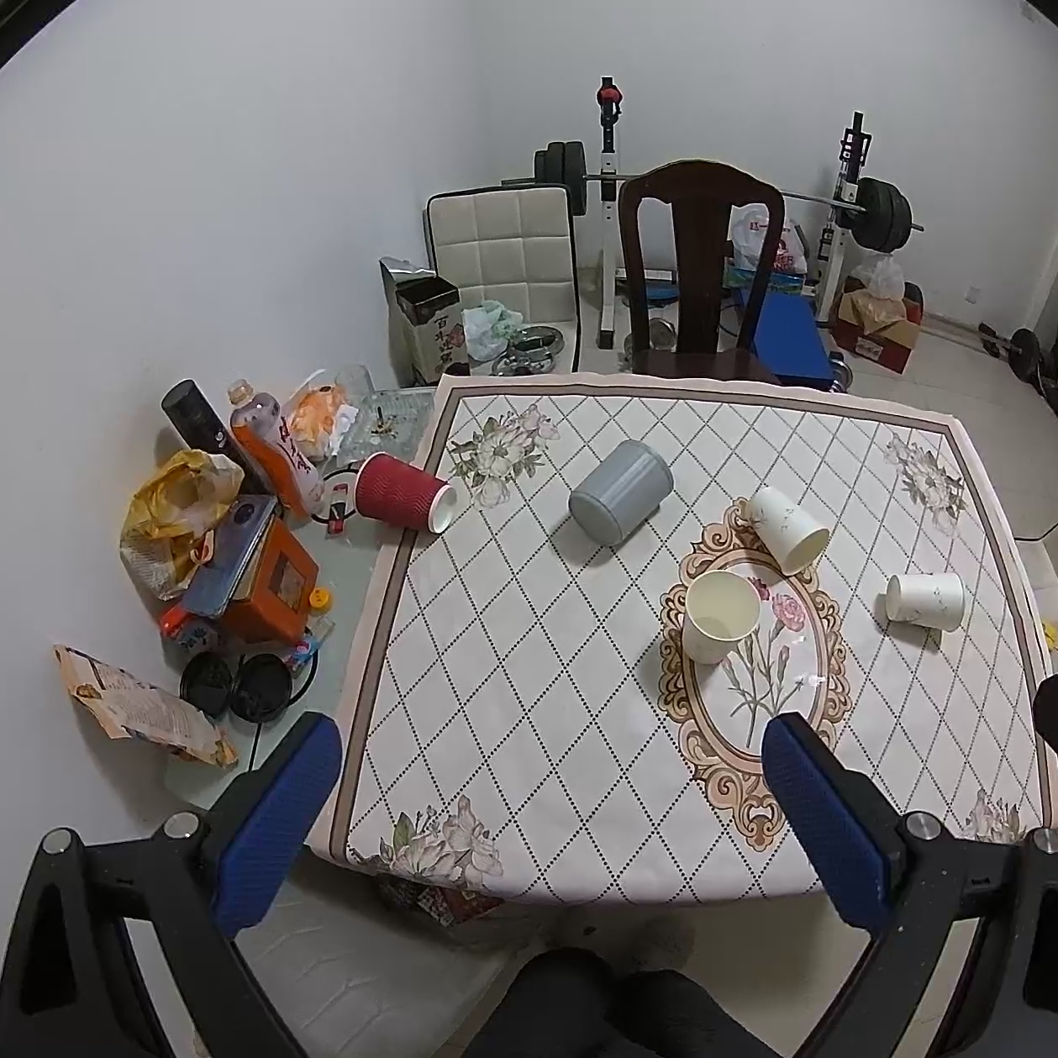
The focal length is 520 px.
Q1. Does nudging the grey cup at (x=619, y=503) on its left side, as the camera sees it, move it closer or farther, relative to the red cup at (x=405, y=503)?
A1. farther

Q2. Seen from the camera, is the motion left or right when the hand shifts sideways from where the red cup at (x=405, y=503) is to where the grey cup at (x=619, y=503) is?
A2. right

